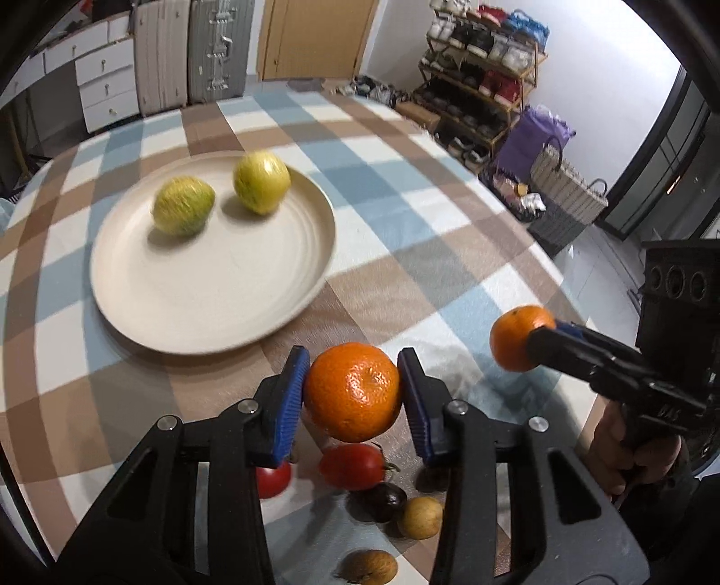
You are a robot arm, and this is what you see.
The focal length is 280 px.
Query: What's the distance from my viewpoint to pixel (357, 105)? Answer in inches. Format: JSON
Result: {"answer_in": 17.6}
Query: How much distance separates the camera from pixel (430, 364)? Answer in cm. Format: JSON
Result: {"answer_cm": 18.5}
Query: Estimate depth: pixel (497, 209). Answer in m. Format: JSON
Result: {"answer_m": 0.338}
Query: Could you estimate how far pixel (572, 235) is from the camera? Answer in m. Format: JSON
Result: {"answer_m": 0.891}
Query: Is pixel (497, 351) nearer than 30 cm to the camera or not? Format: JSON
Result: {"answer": true}
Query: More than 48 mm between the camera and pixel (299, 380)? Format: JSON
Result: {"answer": true}
